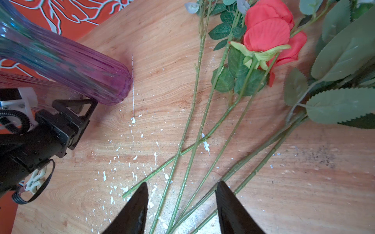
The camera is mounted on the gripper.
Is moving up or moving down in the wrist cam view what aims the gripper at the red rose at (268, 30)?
Up.
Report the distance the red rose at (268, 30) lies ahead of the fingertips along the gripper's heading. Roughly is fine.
About 5 in.
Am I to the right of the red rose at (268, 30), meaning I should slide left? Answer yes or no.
No.
